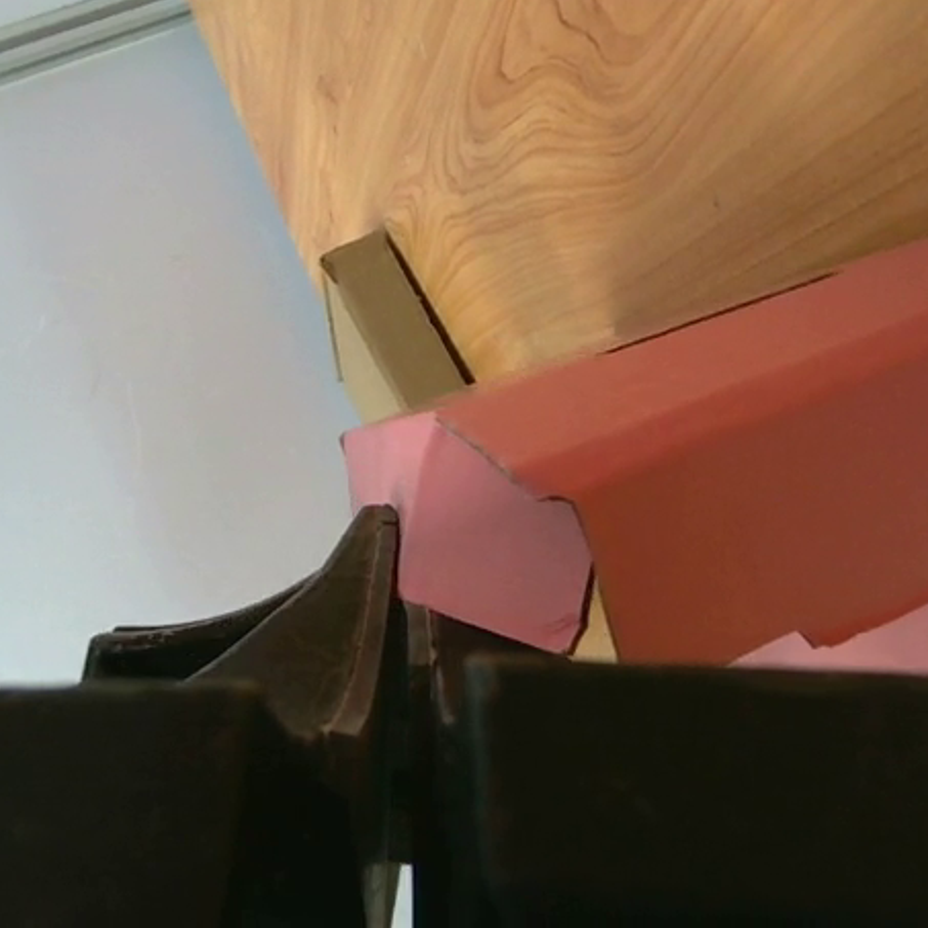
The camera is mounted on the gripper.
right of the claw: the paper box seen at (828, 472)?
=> yes
